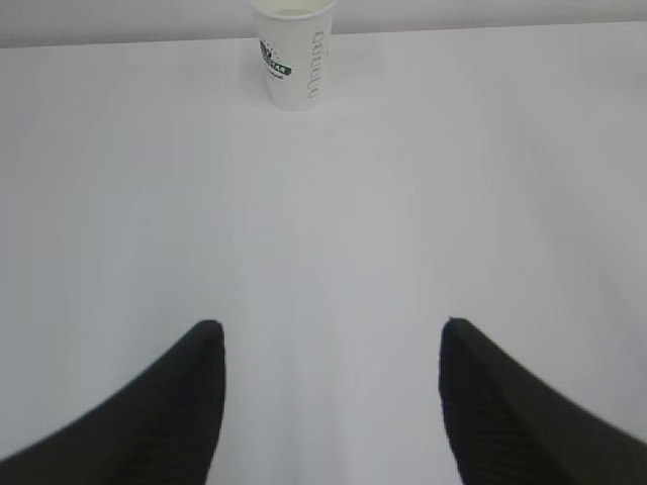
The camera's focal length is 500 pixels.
z offset the paper cup at (294, 53) from point (129, 378): 5 inches
point (528, 91) z-depth: 22 inches
range offset point (322, 125) behind point (333, 260): 4 inches
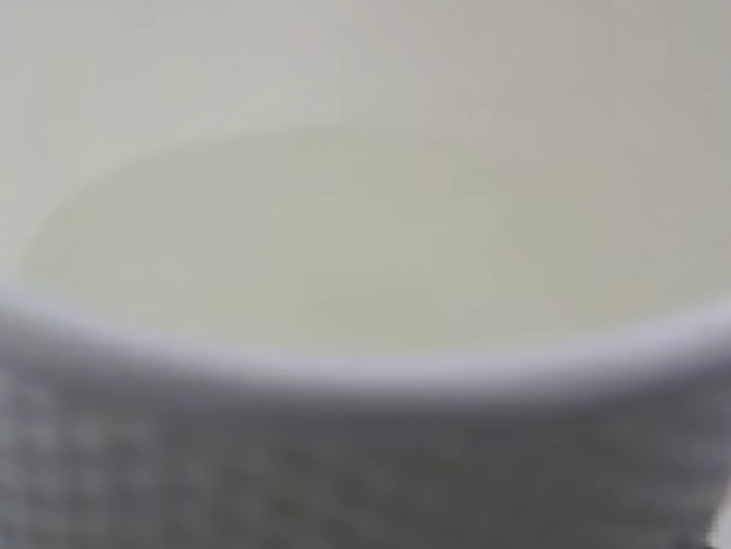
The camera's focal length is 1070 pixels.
z offset point (381, 241) from point (662, 73): 1 inch
point (342, 156) z-depth: 5 inches
range offset point (368, 171) behind point (20, 147): 1 inch
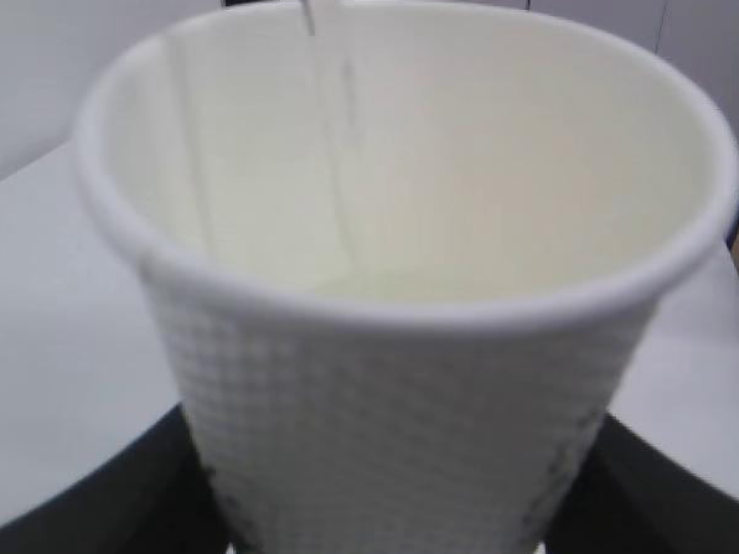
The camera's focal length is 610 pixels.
z offset point (446, 76) from the paper cup at (387, 399): 2 inches
point (595, 148) z-depth: 4 inches
range offset point (432, 263) behind point (263, 110): 1 inch
